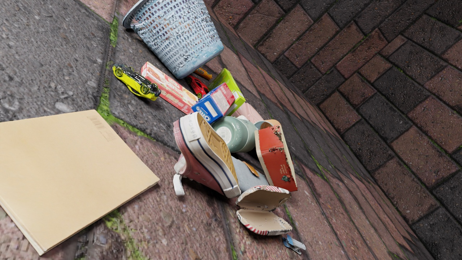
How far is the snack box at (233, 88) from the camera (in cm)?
96.8
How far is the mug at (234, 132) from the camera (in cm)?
78.3
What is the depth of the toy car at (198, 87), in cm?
92.4
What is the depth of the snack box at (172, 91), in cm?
76.1
